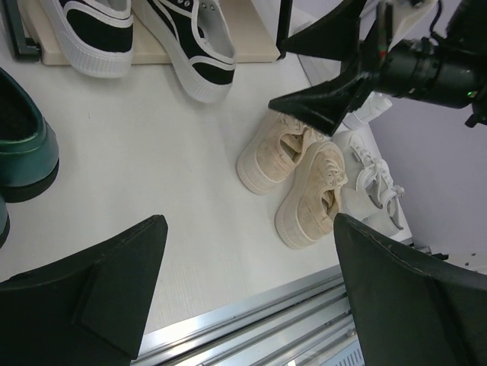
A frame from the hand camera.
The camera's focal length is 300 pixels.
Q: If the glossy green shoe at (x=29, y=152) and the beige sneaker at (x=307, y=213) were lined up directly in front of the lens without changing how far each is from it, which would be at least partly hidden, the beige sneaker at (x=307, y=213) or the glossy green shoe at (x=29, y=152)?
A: the beige sneaker
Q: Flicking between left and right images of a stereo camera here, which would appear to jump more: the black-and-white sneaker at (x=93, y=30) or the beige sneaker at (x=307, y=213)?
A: the black-and-white sneaker
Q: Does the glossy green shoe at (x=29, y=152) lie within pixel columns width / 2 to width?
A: no
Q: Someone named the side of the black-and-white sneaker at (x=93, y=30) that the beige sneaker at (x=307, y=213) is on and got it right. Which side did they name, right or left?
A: right
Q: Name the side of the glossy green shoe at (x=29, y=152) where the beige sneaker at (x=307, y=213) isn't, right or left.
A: left
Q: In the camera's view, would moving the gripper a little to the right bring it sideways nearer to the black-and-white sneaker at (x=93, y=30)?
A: no
